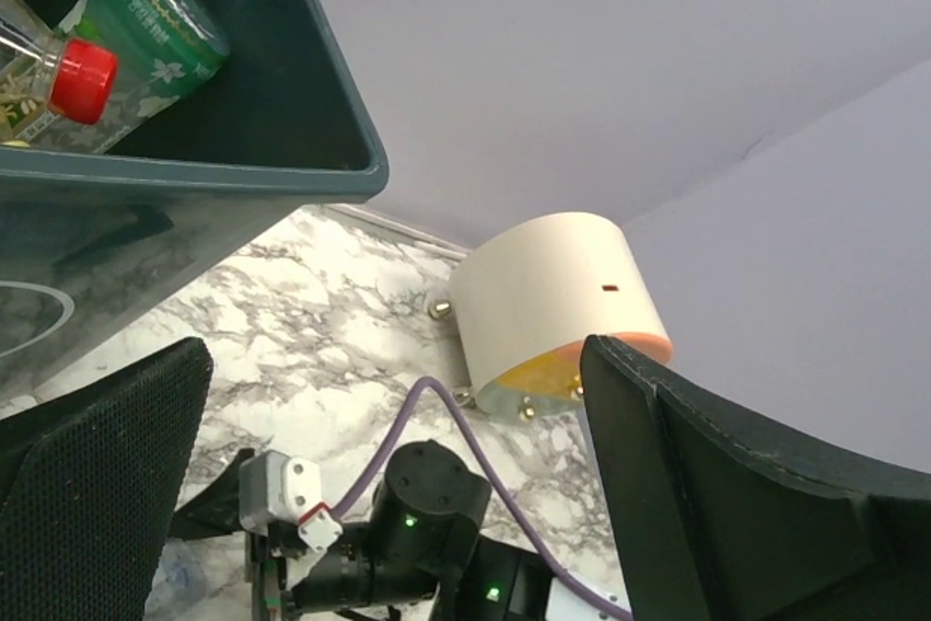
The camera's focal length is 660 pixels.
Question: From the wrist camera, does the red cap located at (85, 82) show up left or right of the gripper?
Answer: left

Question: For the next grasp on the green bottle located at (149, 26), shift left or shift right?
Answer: left

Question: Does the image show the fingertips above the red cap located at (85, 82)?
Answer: no

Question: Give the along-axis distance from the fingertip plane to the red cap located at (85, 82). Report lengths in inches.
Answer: around 5.8 in

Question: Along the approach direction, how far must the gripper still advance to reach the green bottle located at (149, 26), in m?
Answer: around 0.193 m

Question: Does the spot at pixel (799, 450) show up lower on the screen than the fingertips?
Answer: yes

